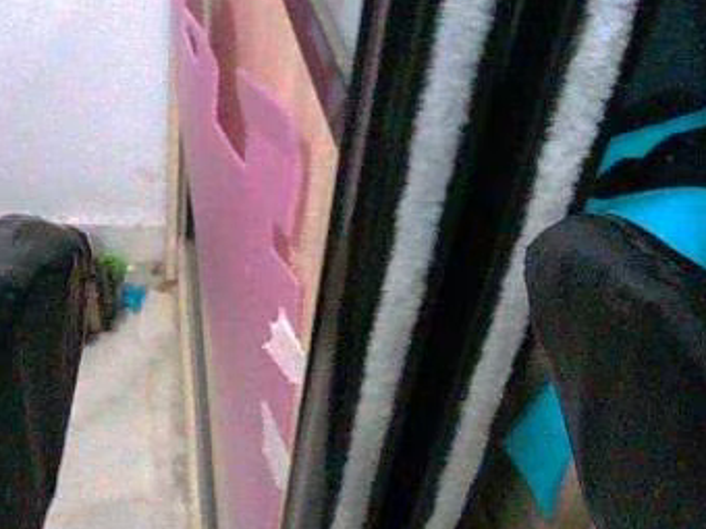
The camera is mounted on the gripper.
Depth to point (383, 117), please. [cm] Format: JSON
Answer:
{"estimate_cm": 20.3}
Estimate how far from the lens point (702, 347) is. [cm] Format: JSON
Answer:
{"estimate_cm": 7.5}
Work out whether point (576, 289) or point (578, 110) is the more distant one. Format: JSON
Answer:
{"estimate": "point (578, 110)"}
